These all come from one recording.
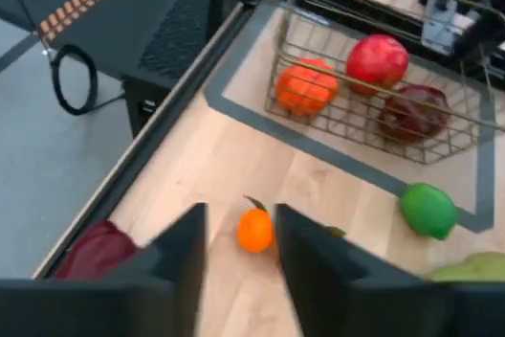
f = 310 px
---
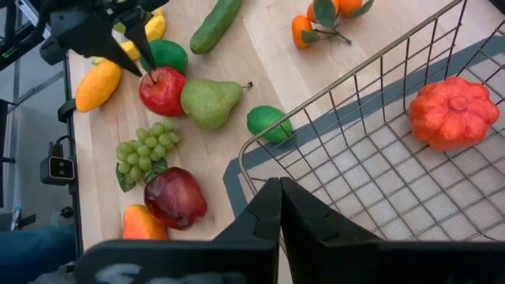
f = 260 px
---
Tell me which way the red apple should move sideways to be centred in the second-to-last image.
left
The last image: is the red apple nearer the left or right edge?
left
